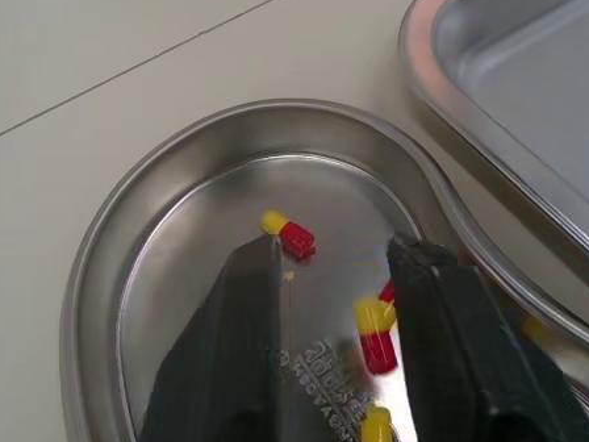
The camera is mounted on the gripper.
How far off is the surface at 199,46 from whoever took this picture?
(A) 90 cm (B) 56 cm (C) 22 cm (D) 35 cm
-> C
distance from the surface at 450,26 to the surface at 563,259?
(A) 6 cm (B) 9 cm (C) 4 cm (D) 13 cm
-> B
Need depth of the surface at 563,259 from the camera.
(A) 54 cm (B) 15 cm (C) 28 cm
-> B
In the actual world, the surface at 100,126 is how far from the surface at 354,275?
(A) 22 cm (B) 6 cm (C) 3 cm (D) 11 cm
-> D
